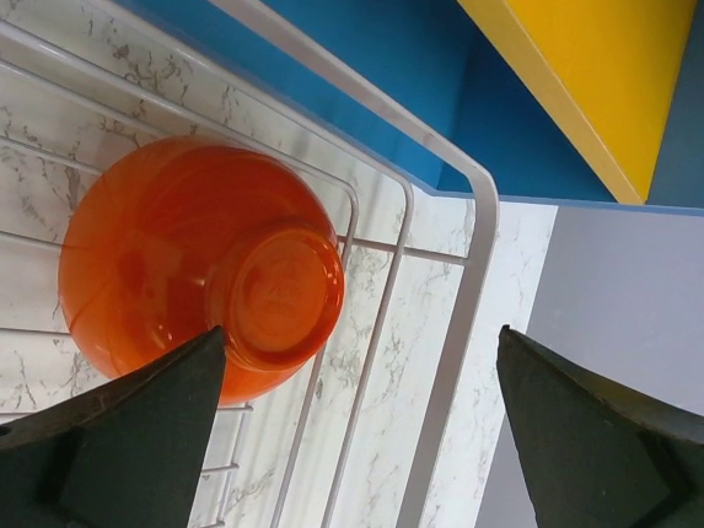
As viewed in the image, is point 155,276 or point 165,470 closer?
point 165,470

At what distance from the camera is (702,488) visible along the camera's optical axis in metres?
0.057

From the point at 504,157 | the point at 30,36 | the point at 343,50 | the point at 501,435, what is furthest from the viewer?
the point at 501,435

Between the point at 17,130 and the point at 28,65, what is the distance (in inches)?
0.91

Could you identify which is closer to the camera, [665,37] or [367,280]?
[665,37]

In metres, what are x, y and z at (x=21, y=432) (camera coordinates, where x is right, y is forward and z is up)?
(-0.051, 0.075, -0.026)

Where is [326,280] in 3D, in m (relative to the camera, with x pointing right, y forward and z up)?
(-0.009, 0.178, -0.006)

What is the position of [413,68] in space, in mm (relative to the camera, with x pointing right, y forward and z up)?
(38, 296, 120)

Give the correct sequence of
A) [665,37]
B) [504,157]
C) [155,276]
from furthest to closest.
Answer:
[504,157]
[665,37]
[155,276]

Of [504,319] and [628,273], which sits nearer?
[504,319]

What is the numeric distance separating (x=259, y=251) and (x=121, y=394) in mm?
69

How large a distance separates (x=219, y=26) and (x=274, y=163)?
0.256ft

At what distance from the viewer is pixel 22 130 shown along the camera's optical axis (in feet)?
0.571

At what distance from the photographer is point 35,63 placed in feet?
0.569

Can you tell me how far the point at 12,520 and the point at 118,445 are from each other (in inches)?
0.97

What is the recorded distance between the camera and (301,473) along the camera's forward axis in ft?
0.985

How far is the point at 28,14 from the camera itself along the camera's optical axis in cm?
17.0

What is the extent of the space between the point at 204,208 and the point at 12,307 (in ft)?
0.295

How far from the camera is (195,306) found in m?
0.151

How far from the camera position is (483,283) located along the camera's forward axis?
0.187 meters

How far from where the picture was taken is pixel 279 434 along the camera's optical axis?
28.1cm

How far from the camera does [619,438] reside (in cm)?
7.5

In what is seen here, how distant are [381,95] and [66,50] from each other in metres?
0.127
